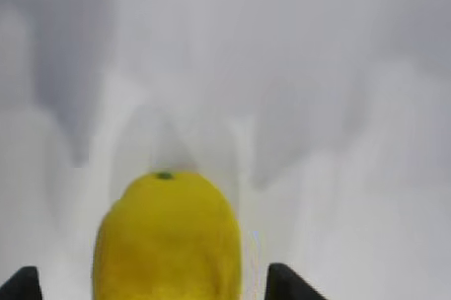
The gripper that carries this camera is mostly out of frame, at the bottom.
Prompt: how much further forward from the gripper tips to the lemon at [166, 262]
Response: 16 mm

